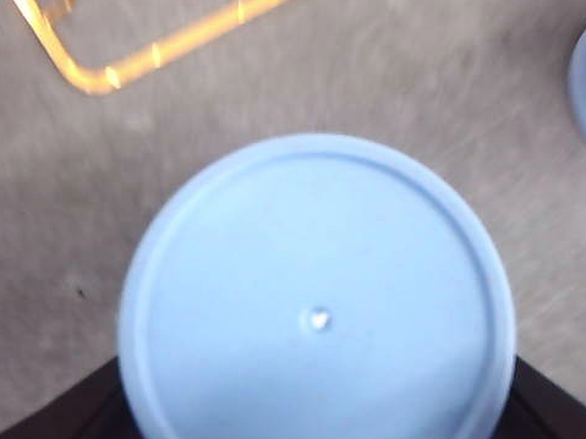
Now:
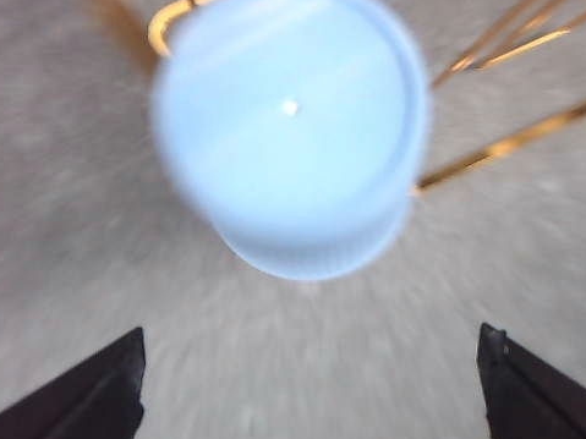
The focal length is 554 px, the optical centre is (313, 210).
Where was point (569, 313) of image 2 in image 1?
[434, 129]
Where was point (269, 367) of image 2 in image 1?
[101, 218]
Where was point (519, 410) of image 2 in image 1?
on the gripper
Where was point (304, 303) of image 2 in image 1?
[137, 141]
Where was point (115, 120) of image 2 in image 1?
out of view
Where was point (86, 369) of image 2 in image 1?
on the gripper
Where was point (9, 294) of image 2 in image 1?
out of view
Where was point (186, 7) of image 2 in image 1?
out of view
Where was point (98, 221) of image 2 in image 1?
out of view
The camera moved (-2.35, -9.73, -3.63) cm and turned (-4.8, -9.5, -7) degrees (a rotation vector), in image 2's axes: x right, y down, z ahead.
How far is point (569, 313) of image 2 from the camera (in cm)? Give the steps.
Same point in image 1: (434, 129)
Lens distortion: small
Corrected for the turn = (434, 129) rotated by (4.8, 9.5, 7) degrees = (550, 98)
Shift in y = 98 - 313 = -215 px
Pixels from centre = 98 - 210 = -112 px
Depth = (focal length * move down - pixels from centre * move ahead) / shift = (554 * (-9.73) - (-112) * (-3.63)) / (-215) = (-5390.42 - 406.56) / (-215) = -5796.98 / (-215) = 27.0 cm
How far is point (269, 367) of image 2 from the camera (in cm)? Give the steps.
Same point in image 1: (101, 218)
Lens distortion: small
Corrected for the turn = (101, 218) rotated by (4.8, 9.5, 7) degrees = (203, 153)
Shift in y = 153 - 367 = -214 px
Pixels from centre = 153 - 210 = -57 px
Depth = (focal length * move down - pixels from centre * move ahead) / shift = (554 * (-9.73) - (-57) * (-3.63)) / (-214) = (-5390.42 - 206.91) / (-214) = -5597.33 / (-214) = 26.2 cm
